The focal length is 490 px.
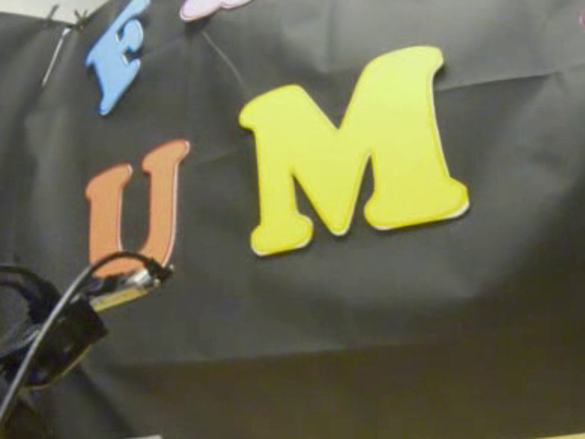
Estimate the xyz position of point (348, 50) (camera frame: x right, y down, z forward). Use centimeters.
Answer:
(7.3, -34.0, 80.9)

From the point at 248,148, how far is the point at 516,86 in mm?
468

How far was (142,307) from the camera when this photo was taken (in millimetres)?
907

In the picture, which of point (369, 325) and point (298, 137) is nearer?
point (369, 325)

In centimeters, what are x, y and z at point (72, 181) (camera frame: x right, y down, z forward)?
(-58.3, -14.3, 117.2)

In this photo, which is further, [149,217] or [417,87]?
[149,217]

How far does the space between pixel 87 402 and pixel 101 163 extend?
61.3 centimetres

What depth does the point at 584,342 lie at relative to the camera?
508 mm

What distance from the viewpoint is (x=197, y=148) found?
94.8 cm

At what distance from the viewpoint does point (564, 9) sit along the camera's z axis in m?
0.60

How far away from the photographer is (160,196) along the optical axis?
0.97m

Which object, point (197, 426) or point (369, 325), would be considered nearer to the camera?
point (369, 325)

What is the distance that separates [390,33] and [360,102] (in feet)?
0.52

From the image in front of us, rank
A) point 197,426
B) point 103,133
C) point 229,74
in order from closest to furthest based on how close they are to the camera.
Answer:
point 197,426, point 229,74, point 103,133

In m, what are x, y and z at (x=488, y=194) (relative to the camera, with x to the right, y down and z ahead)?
(0.253, -0.043, 0.605)

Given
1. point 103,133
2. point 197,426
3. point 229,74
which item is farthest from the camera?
point 103,133

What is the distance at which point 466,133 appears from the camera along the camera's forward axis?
64.2 cm

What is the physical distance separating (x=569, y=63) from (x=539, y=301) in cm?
38.5

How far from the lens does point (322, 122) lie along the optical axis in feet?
2.61

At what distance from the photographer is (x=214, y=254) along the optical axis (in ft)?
2.79

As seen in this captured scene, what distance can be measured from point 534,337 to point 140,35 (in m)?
1.25

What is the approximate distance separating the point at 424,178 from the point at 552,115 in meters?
0.20

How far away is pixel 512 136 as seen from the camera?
60.1cm
